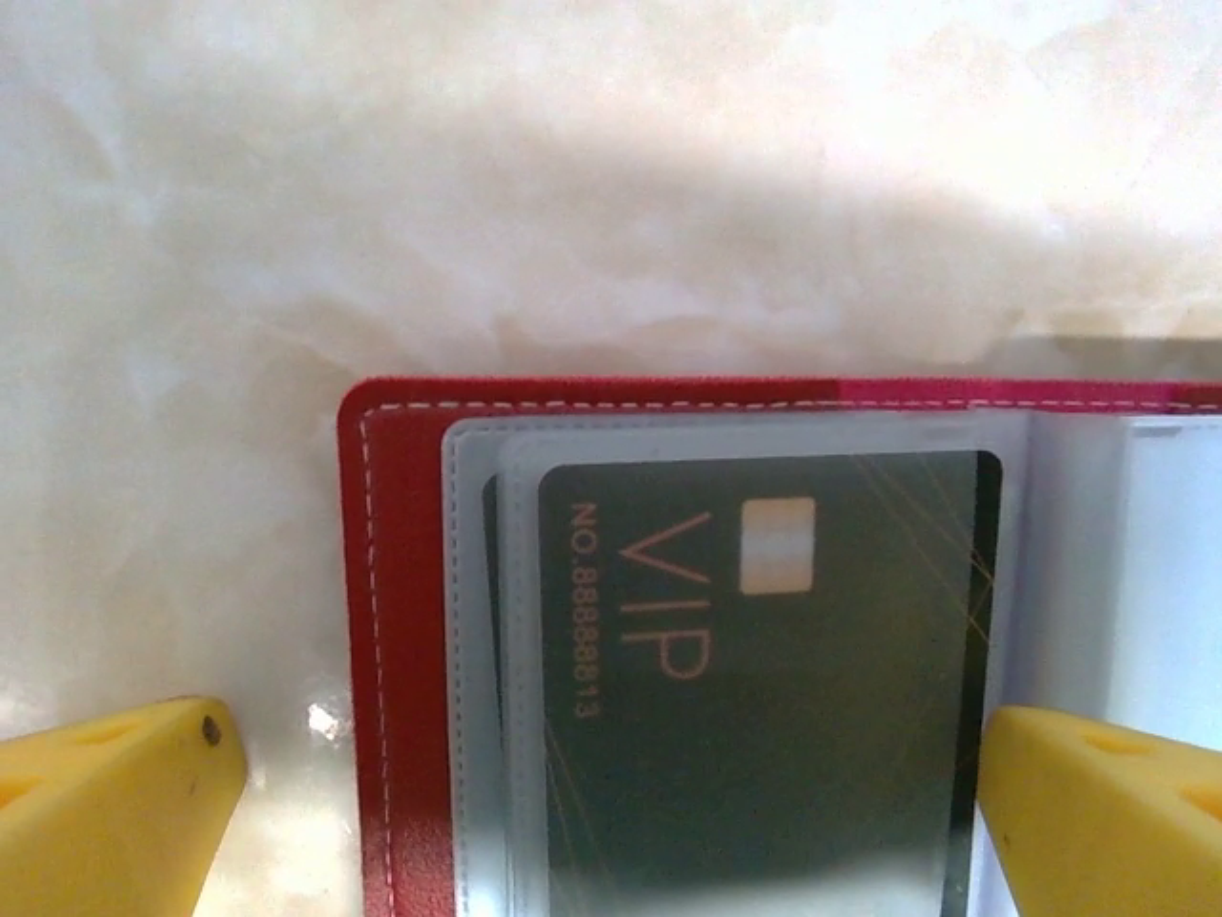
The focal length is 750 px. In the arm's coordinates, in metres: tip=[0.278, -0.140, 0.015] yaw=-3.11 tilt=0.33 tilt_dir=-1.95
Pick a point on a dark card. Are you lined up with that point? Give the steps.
Dark card: pixel (766, 625)
Spot straight below the gripper: (604, 739)
Error right in the image ≈ 0.016 m
Error up in the image ≈ 0.020 m
Image right, in the arm's axes = (cos(yaw), sin(yaw)) = (cos(-3.11), sin(-3.11)) = (-1.000, -0.032)
Image up, in the arm's axes = (-sin(yaw), cos(yaw)) = (0.032, -1.000)
Move = error right * image right + error up * image up = 0.016 * (-1.000, -0.032) + 0.020 * (0.032, -1.000) = (-0.015, -0.021) m
New position = tip + move = (0.278, -0.140) + (-0.015, -0.021) = (0.263, -0.161) m
Distance to move = sqrt((-0.015)^2 + (-0.021)^2) = 0.026 m
Lined up (within 0.02 m)? 0.026 >= 0.02, so no
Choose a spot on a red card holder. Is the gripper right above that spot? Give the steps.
Red card holder: pixel (396, 421)
Spot straight below the gripper: (604, 739)
Error right in the image ≈ -0.025 m
Error up in the image ≈ 0.040 m
Image right, in the arm's axes = (cos(yaw), sin(yaw)) = (cos(-3.11), sin(-3.11)) = (-1.000, -0.032)
Image up, in the arm's axes = (-sin(yaw), cos(yaw)) = (0.032, -1.000)
Move = error right * image right + error up * image up = -0.025 * (-1.000, -0.032) + 0.040 * (0.032, -1.000) = (0.026, -0.039) m
New position = tip + move = (0.278, -0.140) + (0.026, -0.039) = (0.304, -0.179) m
Distance to move = sqrt(0.026^2 + (-0.039)^2) = 0.047 m
Lined up (within 0.02 m)? 0.047 >= 0.02, so no
